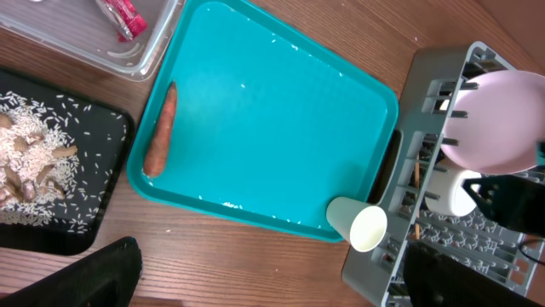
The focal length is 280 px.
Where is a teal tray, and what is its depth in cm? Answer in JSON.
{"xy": [286, 116], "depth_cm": 44.7}
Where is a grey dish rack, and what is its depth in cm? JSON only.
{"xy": [470, 238], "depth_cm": 67.2}
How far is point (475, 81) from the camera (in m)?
0.489
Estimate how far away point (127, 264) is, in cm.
8.7
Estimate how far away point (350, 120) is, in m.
0.498
